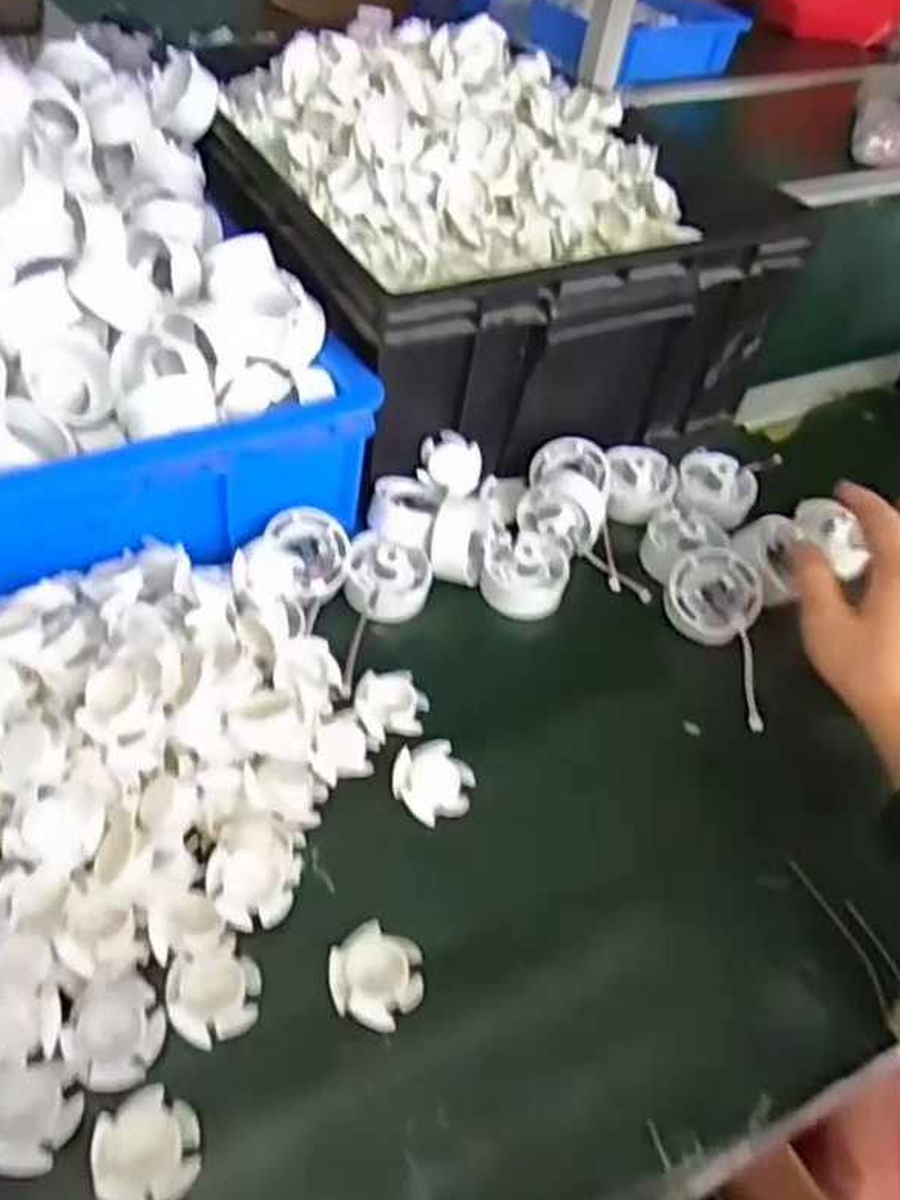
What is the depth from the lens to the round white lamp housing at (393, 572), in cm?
55.5
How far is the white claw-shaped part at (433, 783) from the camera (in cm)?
46.4
